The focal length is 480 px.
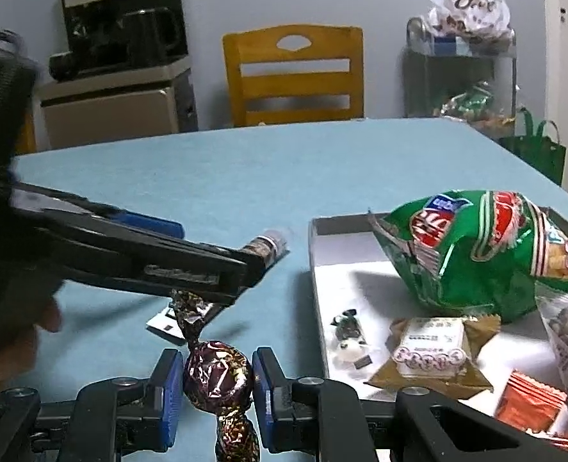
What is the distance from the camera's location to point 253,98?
1.447 meters

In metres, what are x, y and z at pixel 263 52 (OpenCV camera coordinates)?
(-0.052, -0.546, 1.392)

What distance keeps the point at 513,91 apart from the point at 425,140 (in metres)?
0.964

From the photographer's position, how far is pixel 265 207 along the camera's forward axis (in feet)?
1.480

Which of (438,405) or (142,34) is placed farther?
(142,34)

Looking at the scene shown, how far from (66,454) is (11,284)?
127mm

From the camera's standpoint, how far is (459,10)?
1232 mm

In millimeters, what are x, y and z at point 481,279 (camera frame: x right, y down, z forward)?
(104, 24, 233)

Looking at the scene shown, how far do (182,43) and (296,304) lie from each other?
53.60 inches

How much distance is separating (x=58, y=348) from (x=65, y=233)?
149mm

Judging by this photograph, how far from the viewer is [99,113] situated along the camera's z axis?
123.1 cm

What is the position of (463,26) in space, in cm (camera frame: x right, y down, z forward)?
(54.2, -59.4, 123.9)

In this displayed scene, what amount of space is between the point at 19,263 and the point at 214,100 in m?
1.523

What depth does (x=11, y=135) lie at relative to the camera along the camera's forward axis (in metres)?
0.139

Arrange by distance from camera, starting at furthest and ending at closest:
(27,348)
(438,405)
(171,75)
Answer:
(171,75), (27,348), (438,405)

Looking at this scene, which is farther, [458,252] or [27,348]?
[458,252]

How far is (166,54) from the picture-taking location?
4.663 feet

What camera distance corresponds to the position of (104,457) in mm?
63

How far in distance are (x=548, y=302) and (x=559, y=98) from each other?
1845 millimetres

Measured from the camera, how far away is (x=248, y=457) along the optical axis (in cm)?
11.8

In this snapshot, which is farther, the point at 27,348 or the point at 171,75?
the point at 171,75

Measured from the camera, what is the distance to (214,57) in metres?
1.532

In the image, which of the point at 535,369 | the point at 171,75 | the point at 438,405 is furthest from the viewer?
the point at 171,75
